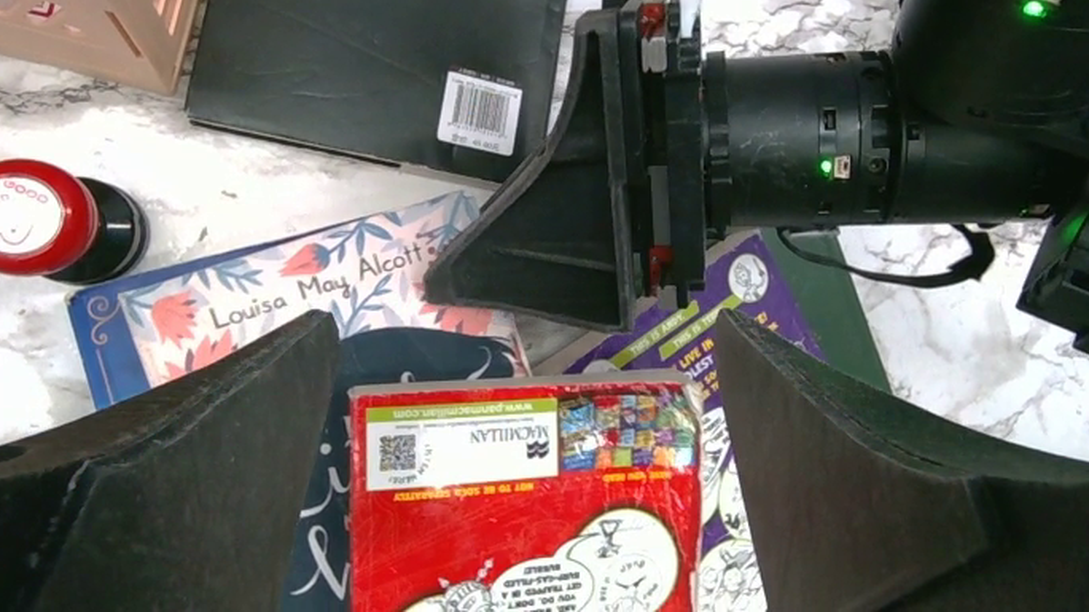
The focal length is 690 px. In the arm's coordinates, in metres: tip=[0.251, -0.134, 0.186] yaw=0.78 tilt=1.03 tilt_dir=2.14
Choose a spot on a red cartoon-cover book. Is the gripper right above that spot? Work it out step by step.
Red cartoon-cover book: at (524, 488)
Going straight down, the gripper lands at: (409, 325)
Offset right in the picture: about 0.031 m
Offset up in the picture: about -0.058 m
Picture right, in the arm's axes = (cos(yaw), sin(yaw)) = (cos(0.78), sin(0.78)) = (0.711, 0.703)
Picture up, in the arm's axes = (-sin(yaw), cos(yaw)) = (-0.703, 0.711)
Move = offset right * picture right + offset up * picture up = 0.031 * (0.711, 0.703) + (-0.058) * (-0.703, 0.711) = (0.063, -0.019) m
New position = tip + move = (0.251, -0.134) + (0.063, -0.019) = (0.314, -0.153) m
Length of the move = sqrt(0.063^2 + (-0.019)^2) = 0.066 m
Lined up (within 0.02 m)? 0.066 >= 0.02, so no
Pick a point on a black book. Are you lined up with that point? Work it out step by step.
Black book: at (379, 37)
Going straight down, the gripper lands at: (409, 325)
Offset right in the picture: about -0.019 m
Offset up in the picture: about 0.124 m
Picture right, in the arm's axes = (cos(yaw), sin(yaw)) = (cos(0.78), sin(0.78)) = (0.711, 0.703)
Picture up, in the arm's axes = (-sin(yaw), cos(yaw)) = (-0.703, 0.711)
Move = offset right * picture right + offset up * picture up = -0.019 * (0.711, 0.703) + 0.124 * (-0.703, 0.711) = (-0.101, 0.075) m
New position = tip + move = (0.251, -0.134) + (-0.101, 0.075) = (0.150, -0.059) m
Length of the move = sqrt((-0.101)^2 + 0.075^2) = 0.126 m
Lined up (within 0.02 m)? 0.126 >= 0.02, so no
